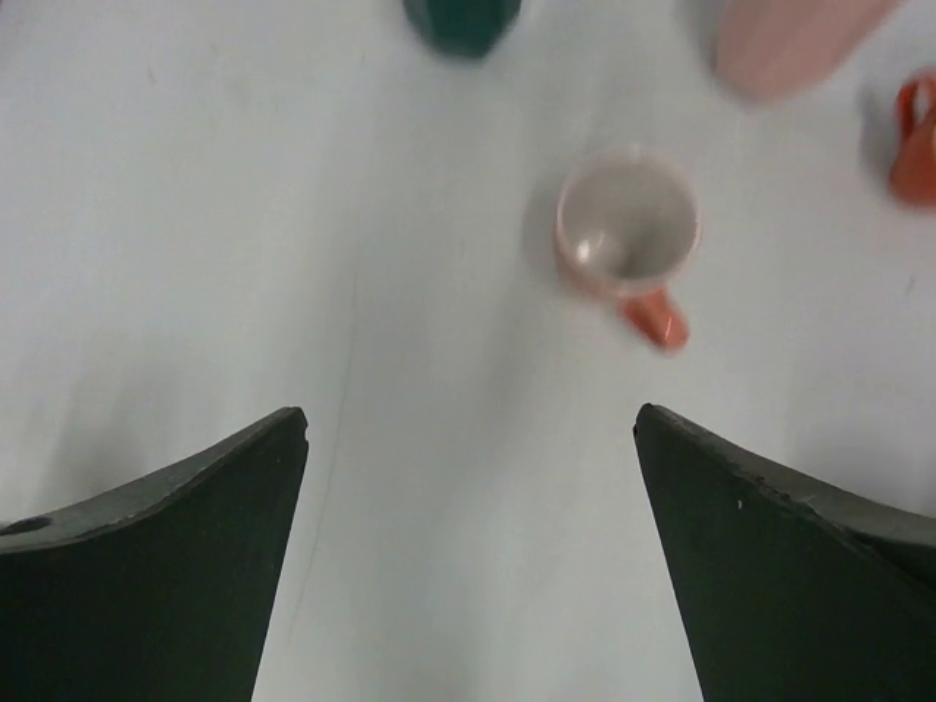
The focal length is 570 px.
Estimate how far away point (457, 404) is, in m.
0.34
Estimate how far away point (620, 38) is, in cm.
37.1
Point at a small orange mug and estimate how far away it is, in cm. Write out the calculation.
Pixel: (914, 168)
Edges: (912, 79), (912, 205)
Apparent span = 205 - 79 = 126 px
Real span ~ 7.0 cm
Depth = focal length * real span / apparent span = 570 * 7.0 / 126 = 31.7 cm
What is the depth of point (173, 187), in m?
0.37
